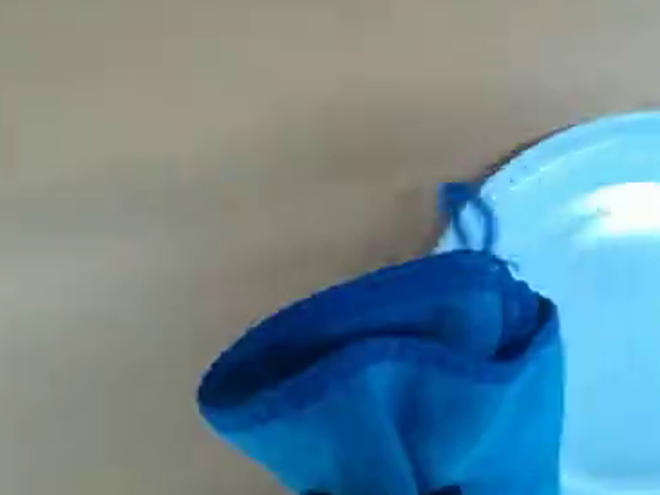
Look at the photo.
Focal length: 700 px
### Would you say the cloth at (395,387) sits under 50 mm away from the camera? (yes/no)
No.

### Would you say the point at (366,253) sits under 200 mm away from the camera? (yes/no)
No.

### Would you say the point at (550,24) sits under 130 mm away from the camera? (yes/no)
No.

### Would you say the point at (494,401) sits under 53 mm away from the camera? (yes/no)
No.

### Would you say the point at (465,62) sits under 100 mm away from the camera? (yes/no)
No.

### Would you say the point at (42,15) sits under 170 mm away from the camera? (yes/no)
No.

